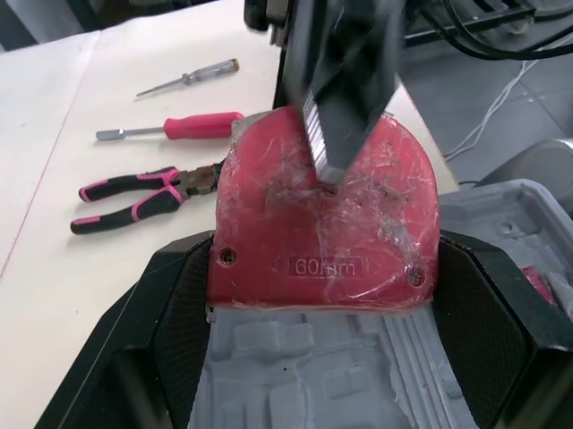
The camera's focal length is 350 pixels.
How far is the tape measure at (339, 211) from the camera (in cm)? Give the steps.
Physical size: about 5.6 cm
Endpoints: (218, 203), (439, 219)
Size in the image = sqrt((439 - 218)^2 + (219 - 203)^2) = 222 px
Distance from the camera = focal length * physical size / size in the image = 350 * 5.6 / 222 = 8.8 cm
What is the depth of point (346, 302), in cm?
8.3
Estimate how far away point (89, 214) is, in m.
0.32
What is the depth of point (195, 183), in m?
0.30
